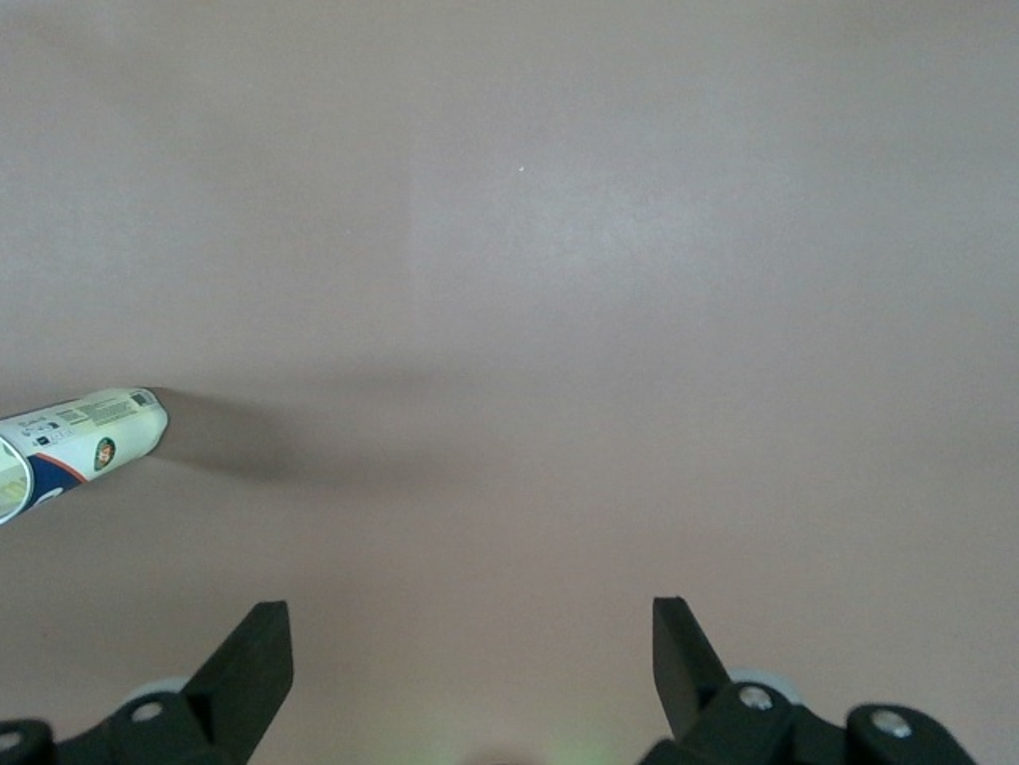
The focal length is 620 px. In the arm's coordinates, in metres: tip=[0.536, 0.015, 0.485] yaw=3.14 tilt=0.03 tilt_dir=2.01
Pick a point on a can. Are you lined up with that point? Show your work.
Can: pixel (58, 447)
Where the gripper would land: (491, 374)
Gap right in the image: about -0.325 m
Gap up in the image: about -0.027 m
Image right, in the arm's axes = (cos(yaw), sin(yaw)) = (cos(3.14), sin(3.14)) = (-1.000, 0.002)
Image up, in the arm's axes = (-sin(yaw), cos(yaw)) = (-0.002, -1.000)
Move = gap right * image right + gap up * image up = -0.325 * (-1.000, 0.002) + (-0.027) * (-0.002, -1.000) = (0.325, 0.026) m
New position = tip + move = (0.536, 0.015) + (0.325, 0.026) = (0.861, 0.041) m
Distance to move = sqrt(0.325^2 + 0.026^2) = 0.326 m
Lined up (within 0.02 m)? 0.326 >= 0.02, so no
